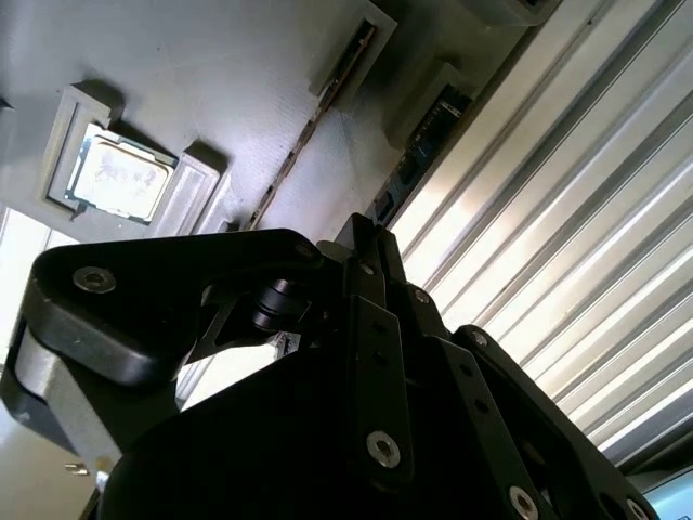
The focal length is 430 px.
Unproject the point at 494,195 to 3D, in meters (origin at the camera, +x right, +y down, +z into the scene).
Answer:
(0.070, -0.030, 0.200)

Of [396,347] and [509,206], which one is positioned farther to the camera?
[509,206]

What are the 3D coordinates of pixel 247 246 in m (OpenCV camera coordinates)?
(-0.024, -0.003, 0.104)

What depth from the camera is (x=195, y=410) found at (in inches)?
2.57

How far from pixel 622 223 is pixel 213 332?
0.661 ft

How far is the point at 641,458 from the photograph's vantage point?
292mm

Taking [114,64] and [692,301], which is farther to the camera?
[692,301]

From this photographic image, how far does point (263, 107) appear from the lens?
0.572 ft

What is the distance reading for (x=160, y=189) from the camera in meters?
0.185

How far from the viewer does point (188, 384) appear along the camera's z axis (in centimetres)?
25.7

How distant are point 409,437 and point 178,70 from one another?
0.533ft

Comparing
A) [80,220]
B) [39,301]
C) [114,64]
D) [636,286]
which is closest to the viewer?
[39,301]

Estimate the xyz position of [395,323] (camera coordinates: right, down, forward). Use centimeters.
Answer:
(1.1, 1.4, 9.4)

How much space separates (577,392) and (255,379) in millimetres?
251

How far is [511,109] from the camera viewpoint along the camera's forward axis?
0.597ft

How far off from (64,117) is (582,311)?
26.2 centimetres

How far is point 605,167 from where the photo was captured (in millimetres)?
194

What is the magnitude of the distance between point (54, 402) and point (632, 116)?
0.223m

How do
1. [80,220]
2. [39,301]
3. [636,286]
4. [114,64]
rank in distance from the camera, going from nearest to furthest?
1. [39,301]
2. [114,64]
3. [80,220]
4. [636,286]

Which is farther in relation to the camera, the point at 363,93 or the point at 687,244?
the point at 687,244

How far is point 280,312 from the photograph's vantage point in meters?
0.110

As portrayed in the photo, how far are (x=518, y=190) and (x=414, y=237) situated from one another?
0.053 meters

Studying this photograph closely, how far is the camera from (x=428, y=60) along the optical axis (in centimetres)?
16.7
